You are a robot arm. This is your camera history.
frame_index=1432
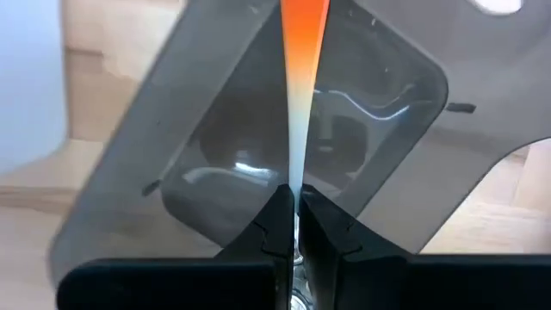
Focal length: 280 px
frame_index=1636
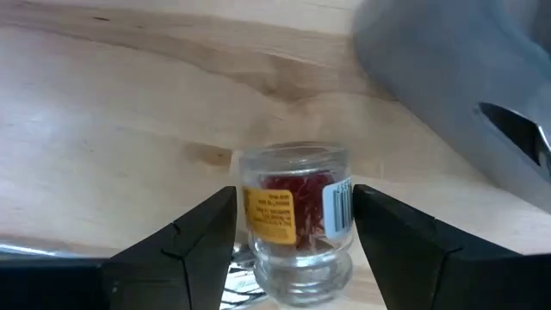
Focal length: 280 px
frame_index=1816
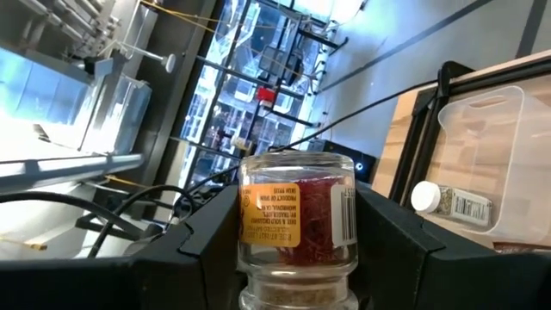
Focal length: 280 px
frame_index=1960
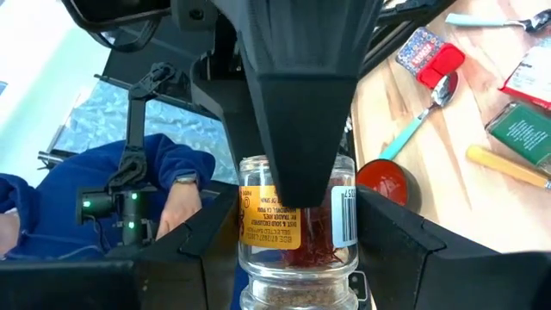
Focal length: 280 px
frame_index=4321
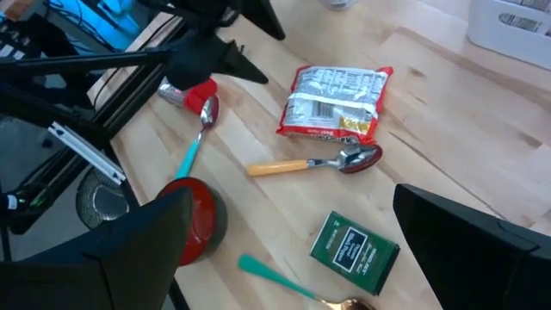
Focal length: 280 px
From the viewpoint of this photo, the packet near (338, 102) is 36 cm away.
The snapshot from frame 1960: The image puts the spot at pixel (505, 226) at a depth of 32 cm.
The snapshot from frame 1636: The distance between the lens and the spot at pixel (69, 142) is 13 cm.
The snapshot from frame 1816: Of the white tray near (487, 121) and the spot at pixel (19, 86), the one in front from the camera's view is the white tray near (487, 121).
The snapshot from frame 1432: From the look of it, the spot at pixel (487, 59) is 17 cm from the camera.
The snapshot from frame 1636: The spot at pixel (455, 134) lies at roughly 12 cm from the camera.
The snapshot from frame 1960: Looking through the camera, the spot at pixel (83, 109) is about 230 cm away.
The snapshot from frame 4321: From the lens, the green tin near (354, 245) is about 30 cm away.
